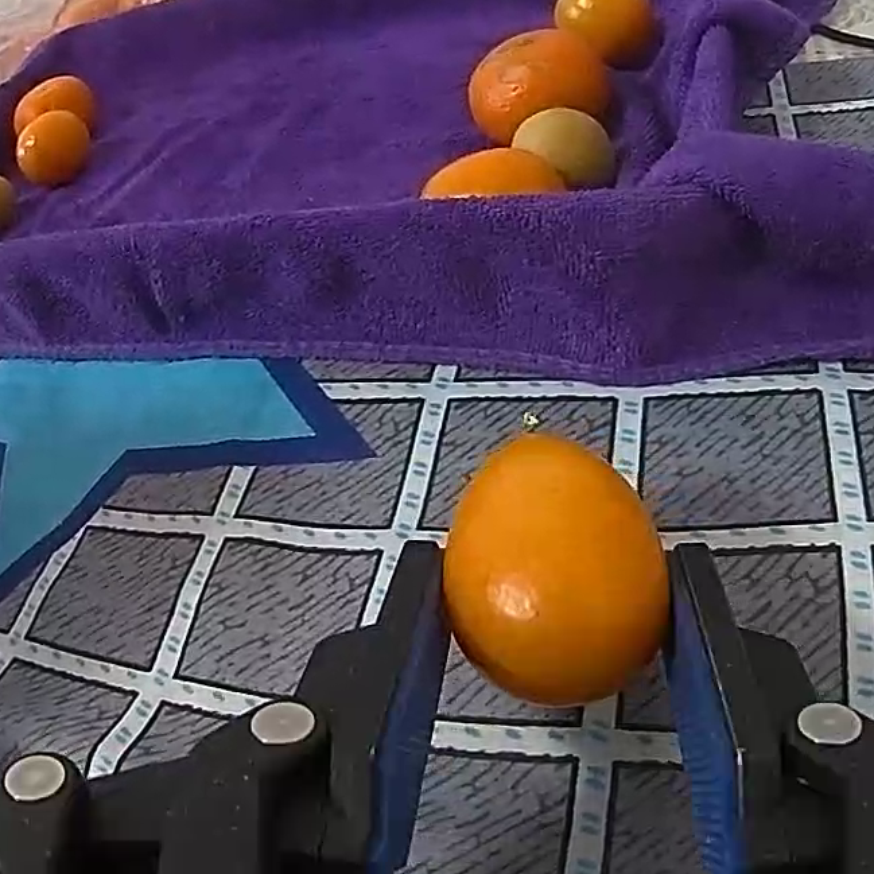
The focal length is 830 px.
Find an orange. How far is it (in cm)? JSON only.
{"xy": [556, 591], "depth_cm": 10.1}
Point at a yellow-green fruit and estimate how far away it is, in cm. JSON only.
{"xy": [573, 142], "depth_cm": 20.4}
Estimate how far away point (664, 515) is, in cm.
15.2
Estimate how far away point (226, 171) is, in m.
0.269
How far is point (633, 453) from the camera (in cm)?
16.3
